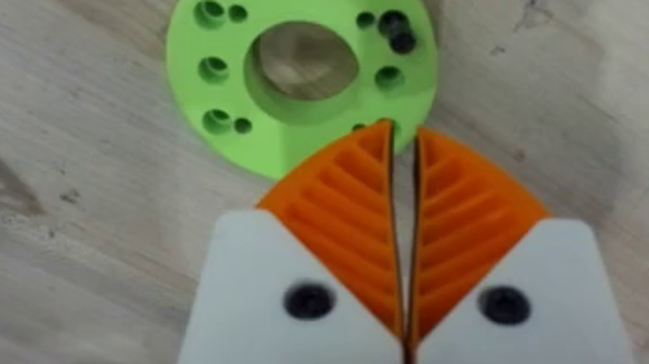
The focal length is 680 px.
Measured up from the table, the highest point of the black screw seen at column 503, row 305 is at 14.8 cm.
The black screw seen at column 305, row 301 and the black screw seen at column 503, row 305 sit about 3.1 cm from each other.
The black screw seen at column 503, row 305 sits 10.4 cm from the camera.
